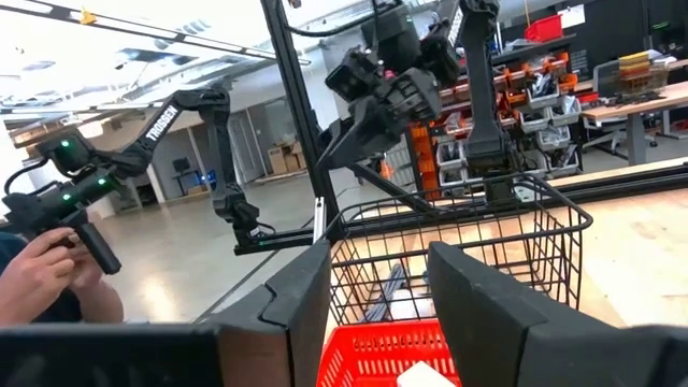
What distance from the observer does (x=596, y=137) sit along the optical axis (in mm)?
3497

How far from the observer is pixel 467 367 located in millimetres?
78

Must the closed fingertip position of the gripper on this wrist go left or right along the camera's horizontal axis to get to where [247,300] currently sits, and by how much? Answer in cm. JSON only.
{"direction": "left", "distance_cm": 2.9}

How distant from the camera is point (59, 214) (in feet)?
1.525

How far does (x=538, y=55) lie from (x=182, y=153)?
449.7 centimetres

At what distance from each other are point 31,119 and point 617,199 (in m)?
6.103

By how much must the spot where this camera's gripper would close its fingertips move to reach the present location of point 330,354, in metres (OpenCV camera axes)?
(-0.023, 0.134, 0.223)

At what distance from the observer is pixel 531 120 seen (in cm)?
207.8

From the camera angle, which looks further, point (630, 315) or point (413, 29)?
point (413, 29)

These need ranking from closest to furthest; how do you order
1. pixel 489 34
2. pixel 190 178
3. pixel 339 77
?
pixel 339 77 < pixel 489 34 < pixel 190 178

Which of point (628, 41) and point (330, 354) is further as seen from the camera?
point (628, 41)

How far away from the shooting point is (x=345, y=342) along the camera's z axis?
35.2cm

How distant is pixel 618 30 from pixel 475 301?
4482 millimetres

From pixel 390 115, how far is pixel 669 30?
445.2cm

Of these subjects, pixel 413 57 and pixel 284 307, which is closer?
pixel 284 307

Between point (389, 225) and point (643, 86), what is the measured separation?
7.487 ft

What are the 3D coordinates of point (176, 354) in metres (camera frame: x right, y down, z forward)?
(-0.017, 0.016, 0.035)

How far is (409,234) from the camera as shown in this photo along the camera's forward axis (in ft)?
2.372

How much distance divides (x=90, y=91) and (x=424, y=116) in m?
5.822

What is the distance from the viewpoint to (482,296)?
0.234 feet

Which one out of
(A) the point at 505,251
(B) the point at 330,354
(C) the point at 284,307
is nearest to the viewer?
(C) the point at 284,307

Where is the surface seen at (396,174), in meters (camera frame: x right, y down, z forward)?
(0.412, -0.161, 2.744)

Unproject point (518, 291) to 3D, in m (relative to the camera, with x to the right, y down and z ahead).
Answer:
(0.035, 0.020, 0.070)

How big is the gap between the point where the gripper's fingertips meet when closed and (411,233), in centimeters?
63.4

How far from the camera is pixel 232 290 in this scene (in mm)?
2771

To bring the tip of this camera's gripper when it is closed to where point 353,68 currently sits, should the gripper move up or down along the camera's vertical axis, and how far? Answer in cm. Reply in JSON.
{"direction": "up", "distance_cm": 16.3}

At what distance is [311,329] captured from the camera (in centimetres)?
7.4
